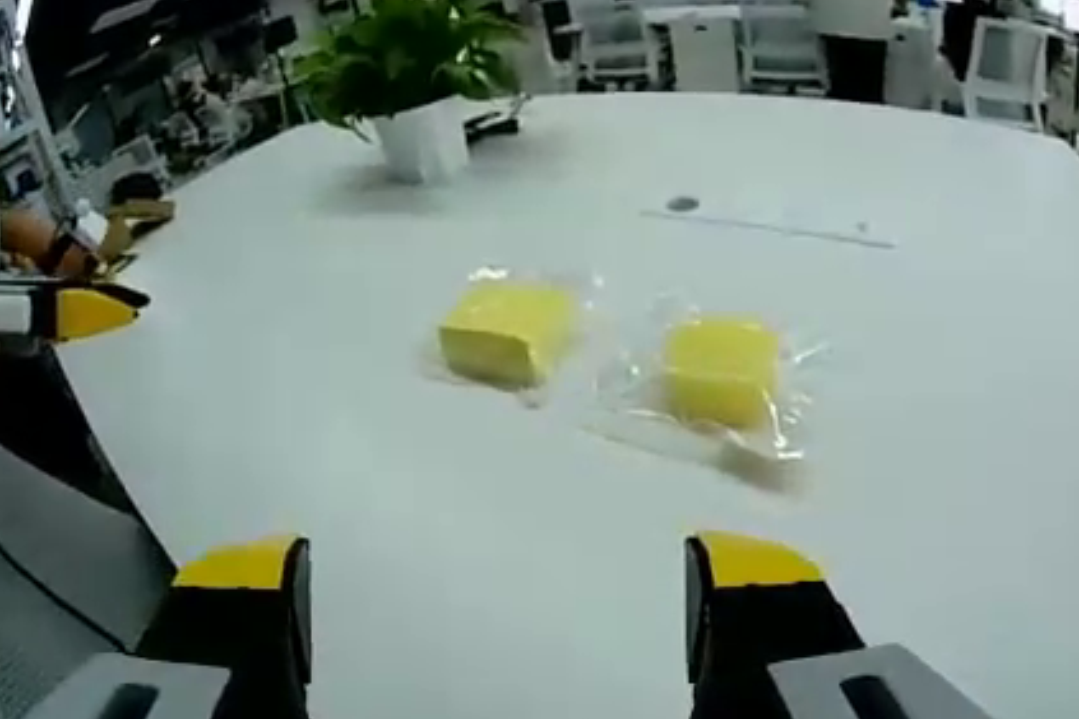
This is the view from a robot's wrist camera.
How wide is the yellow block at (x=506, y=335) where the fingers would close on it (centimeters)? 10.2
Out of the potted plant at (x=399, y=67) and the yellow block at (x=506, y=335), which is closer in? yellow block
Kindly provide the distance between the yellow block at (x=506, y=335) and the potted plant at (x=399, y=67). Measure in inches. 20.7
